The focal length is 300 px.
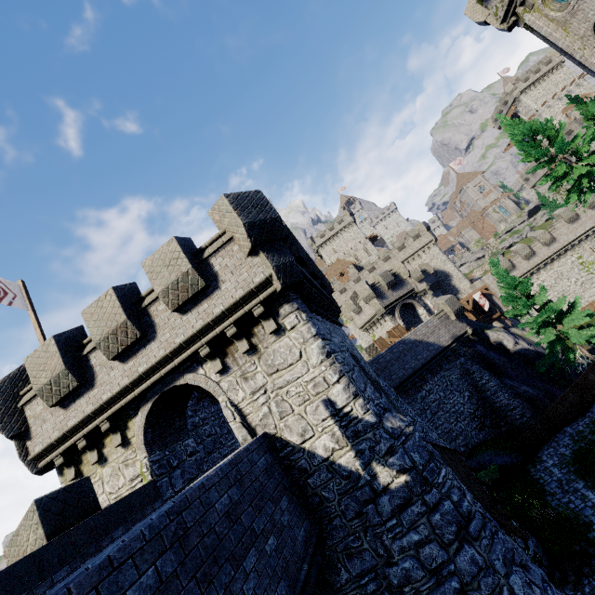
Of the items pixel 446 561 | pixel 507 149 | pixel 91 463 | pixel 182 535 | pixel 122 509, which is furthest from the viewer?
pixel 507 149

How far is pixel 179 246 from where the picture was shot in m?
8.66

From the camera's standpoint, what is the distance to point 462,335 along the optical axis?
25.5 metres

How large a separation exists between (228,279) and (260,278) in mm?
1026

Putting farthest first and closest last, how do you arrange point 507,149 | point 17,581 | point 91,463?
point 507,149, point 91,463, point 17,581

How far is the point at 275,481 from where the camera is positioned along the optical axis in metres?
7.04

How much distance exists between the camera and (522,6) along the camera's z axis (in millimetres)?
20047

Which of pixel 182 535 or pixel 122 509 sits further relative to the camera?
pixel 122 509

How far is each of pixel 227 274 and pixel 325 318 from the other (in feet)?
16.0

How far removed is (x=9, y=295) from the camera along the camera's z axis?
11.2 metres

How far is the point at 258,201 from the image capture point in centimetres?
893

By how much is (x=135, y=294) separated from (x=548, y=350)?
27471mm

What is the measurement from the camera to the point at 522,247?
39531 mm

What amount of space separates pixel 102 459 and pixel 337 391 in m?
7.77

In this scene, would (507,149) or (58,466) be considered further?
(507,149)

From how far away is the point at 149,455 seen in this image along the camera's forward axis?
8.95 m

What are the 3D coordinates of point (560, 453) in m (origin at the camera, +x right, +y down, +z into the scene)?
(15.66, 9.28, 17.73)

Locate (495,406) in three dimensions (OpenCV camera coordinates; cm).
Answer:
(1545, 850, 2316)

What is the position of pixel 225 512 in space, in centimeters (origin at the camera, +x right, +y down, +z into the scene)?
(-125, 373, 515)

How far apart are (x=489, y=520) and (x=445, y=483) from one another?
141 centimetres

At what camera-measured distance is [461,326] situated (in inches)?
1021

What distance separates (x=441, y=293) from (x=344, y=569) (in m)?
44.2

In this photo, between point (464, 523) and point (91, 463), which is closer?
point (464, 523)
